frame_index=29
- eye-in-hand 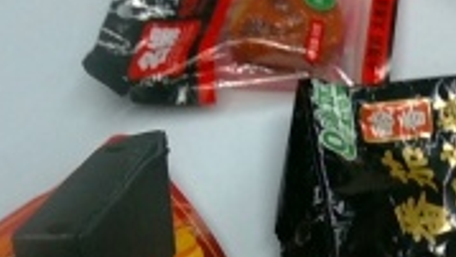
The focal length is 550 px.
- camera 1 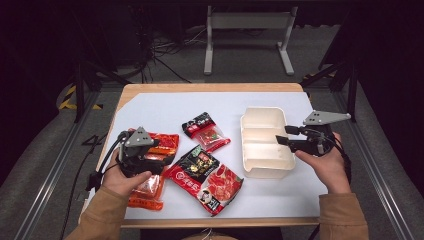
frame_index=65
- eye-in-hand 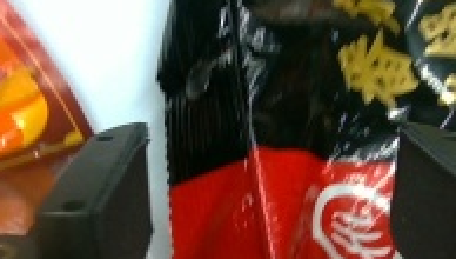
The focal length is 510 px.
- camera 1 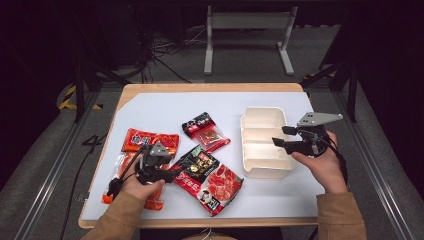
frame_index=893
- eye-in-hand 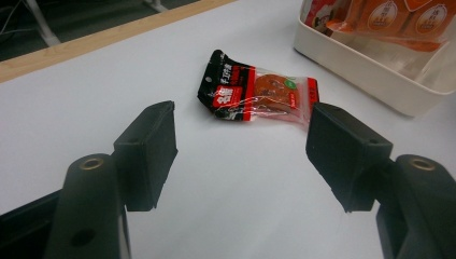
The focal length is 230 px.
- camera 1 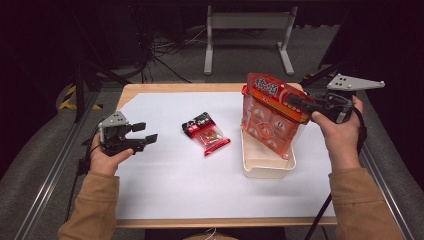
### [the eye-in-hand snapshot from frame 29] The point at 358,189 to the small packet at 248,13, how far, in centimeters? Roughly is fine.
12 centimeters

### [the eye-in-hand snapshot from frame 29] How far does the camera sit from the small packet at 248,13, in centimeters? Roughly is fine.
30 centimeters

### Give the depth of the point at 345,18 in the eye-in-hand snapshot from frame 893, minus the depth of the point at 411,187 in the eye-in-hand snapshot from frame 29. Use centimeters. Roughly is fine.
10 centimeters

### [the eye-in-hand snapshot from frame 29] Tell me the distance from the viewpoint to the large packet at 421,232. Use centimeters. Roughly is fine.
22 centimeters

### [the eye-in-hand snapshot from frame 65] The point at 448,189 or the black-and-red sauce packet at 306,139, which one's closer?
the point at 448,189

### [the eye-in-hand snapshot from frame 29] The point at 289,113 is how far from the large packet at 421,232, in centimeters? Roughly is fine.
9 centimeters

